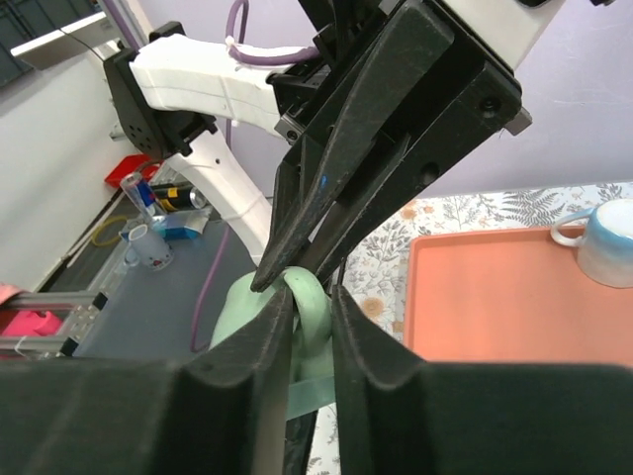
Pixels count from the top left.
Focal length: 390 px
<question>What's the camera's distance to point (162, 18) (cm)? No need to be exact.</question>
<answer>Close to 65 cm.</answer>
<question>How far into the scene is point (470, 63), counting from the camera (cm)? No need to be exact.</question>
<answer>The depth is 15 cm.</answer>
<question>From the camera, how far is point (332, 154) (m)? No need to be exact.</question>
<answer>Approximately 0.15 m.</answer>
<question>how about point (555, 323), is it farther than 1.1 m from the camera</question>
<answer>no</answer>
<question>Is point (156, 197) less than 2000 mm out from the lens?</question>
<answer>yes</answer>
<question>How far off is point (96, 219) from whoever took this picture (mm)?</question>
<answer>Estimated at 2434 mm.</answer>
